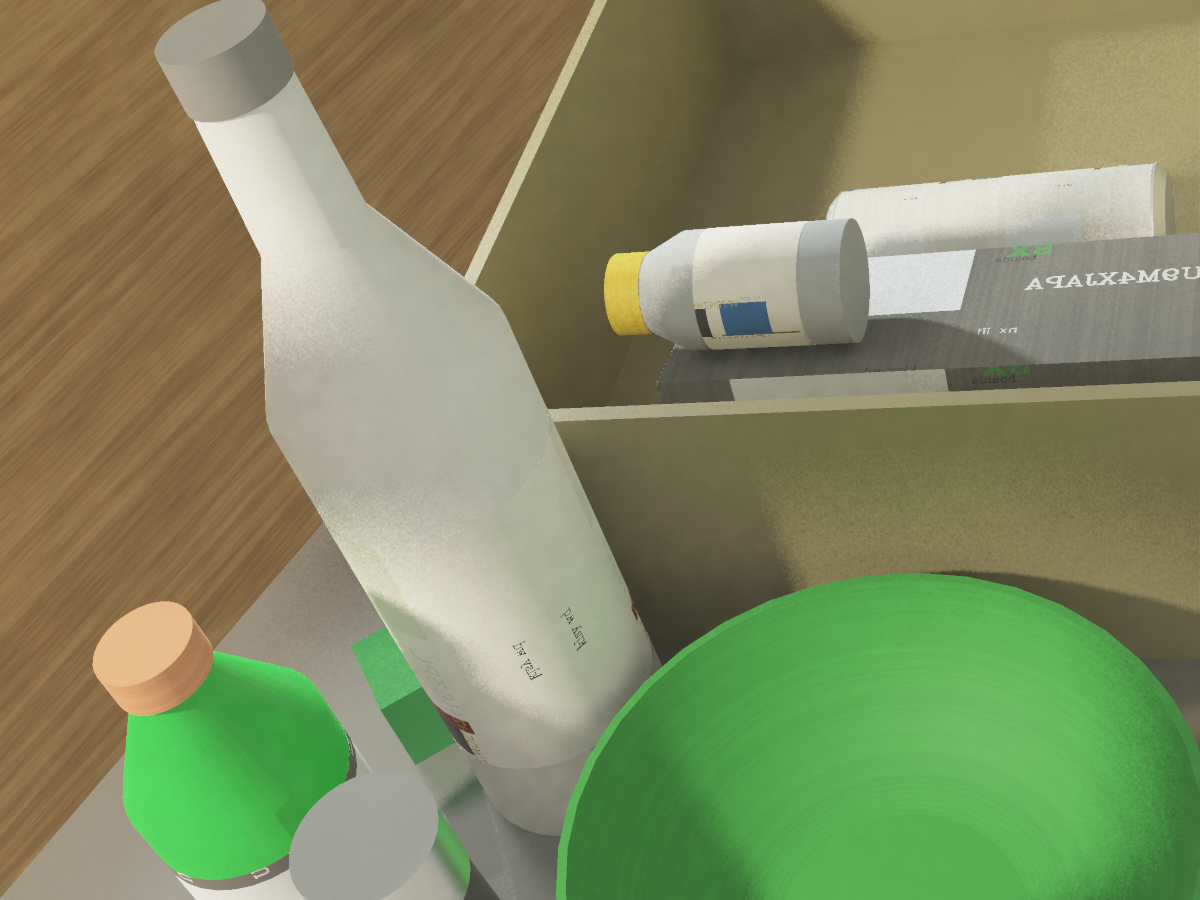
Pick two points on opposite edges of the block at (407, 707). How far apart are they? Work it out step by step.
Physical span: about 5.0 cm
Opposite edges: (365, 638), (435, 753)
Apparent span = sqrt((435 - 365)^2 + (753 - 638)^2) = 135 px
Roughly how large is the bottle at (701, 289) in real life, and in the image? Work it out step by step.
Physical span: about 9.4 cm
Opposite edges: (604, 295), (869, 279)
Apparent span = sqrt((869 - 604)^2 + (295 - 279)^2) = 265 px
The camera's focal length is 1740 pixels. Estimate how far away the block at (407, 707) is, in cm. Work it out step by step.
Depth = focal length * physical span / apparent span = 1740 * 5.0 / 135 = 64.4 cm
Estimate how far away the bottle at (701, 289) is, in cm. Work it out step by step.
Depth = focal length * physical span / apparent span = 1740 * 9.4 / 265 = 61.7 cm
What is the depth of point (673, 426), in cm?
55.8
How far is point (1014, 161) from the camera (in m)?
0.79
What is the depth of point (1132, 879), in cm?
50.2
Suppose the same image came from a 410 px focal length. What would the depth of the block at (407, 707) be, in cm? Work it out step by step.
Depth = focal length * physical span / apparent span = 410 * 5.0 / 135 = 15.2 cm
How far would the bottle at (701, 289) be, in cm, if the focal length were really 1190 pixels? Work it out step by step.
Depth = focal length * physical span / apparent span = 1190 * 9.4 / 265 = 42.2 cm
